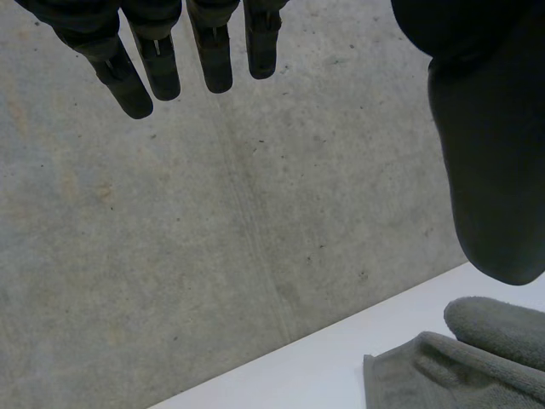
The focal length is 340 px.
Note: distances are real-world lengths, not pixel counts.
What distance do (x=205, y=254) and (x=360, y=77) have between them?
1.808 feet

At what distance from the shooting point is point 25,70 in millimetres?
608

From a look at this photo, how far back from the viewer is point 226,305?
0.675 m

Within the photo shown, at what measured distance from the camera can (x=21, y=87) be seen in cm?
60.4

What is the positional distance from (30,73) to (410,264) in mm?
887

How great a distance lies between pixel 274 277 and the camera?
0.707 meters

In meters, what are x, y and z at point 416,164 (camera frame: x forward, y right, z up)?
(0.828, 0.357, 0.106)

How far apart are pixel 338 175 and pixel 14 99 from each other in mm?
652

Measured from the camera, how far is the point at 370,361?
19.85 inches

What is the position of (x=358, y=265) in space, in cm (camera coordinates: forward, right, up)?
(76.3, 19.3, -13.3)

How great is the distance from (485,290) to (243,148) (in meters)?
0.562

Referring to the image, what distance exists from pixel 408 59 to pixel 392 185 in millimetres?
331

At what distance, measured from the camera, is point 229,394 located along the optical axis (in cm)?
57.6

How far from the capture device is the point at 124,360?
0.616m

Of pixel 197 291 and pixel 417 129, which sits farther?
pixel 417 129

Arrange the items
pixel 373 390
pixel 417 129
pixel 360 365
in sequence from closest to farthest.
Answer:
pixel 373 390, pixel 360 365, pixel 417 129

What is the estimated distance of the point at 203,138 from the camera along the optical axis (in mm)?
688

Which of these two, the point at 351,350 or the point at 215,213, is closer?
the point at 351,350

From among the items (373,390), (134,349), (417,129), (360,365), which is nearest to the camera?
(373,390)

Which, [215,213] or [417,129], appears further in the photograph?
[417,129]

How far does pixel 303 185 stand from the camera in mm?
741

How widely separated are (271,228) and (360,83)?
0.415 metres

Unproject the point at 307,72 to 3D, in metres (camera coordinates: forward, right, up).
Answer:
(0.765, 0.079, 0.311)
